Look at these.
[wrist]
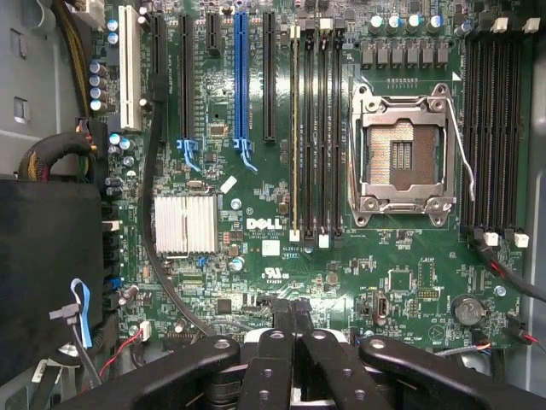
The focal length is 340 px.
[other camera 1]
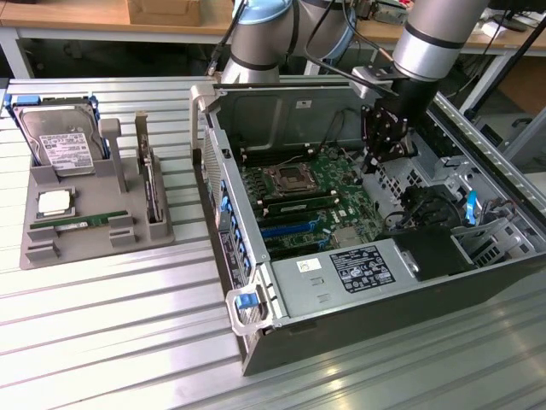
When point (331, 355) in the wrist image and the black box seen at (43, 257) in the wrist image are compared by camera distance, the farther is the black box seen at (43, 257) in the wrist image.
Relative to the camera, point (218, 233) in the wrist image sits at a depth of 257 mm.
